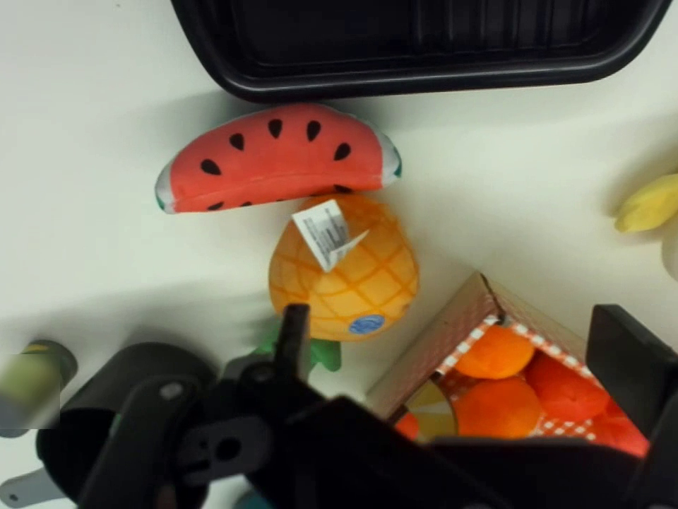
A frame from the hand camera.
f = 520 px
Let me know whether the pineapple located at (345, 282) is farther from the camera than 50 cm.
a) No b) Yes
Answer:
a
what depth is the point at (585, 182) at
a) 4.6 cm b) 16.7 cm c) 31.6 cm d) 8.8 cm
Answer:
c
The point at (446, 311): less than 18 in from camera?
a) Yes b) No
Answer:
a
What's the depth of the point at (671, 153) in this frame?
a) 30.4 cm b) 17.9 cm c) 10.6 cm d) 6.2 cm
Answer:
a
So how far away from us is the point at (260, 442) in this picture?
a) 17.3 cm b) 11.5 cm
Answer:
b
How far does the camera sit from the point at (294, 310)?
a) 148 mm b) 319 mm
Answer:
a
